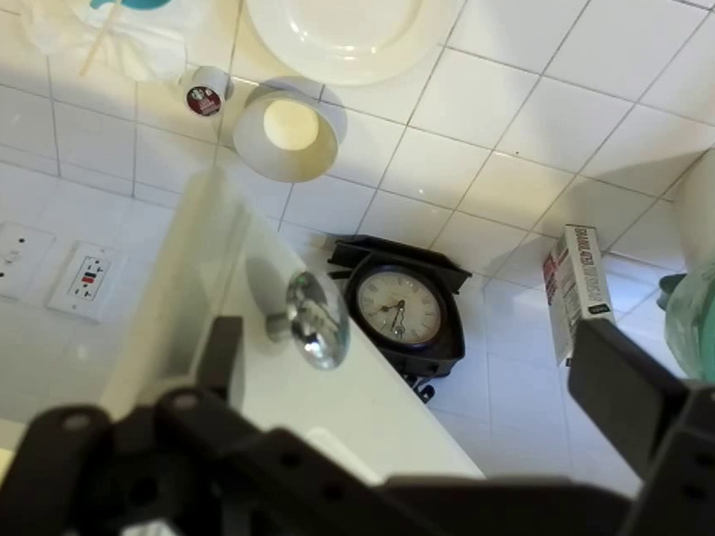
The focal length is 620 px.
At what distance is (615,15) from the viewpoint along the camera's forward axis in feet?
2.10

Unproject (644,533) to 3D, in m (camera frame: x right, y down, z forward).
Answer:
(0.034, 0.032, 0.079)

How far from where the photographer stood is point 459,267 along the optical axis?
0.95 m

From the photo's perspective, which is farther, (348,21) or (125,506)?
(348,21)

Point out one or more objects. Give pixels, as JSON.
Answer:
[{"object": "chrome knob", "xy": [317, 320]}]

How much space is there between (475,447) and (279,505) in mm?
775

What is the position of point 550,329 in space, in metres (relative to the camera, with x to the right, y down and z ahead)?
(0.289, 0.093, 0.969)

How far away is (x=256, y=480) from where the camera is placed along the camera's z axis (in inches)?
3.40

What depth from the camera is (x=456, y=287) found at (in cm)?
92.0

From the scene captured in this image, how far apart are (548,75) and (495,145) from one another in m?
0.11

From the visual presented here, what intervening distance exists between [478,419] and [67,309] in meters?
0.55

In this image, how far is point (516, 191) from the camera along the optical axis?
825 mm

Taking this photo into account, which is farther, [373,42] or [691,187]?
[691,187]

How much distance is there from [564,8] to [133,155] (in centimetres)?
55.6

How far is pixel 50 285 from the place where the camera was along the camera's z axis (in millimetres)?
759

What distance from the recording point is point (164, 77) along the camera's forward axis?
0.71 m

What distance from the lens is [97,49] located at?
0.70m

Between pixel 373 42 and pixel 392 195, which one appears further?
pixel 392 195
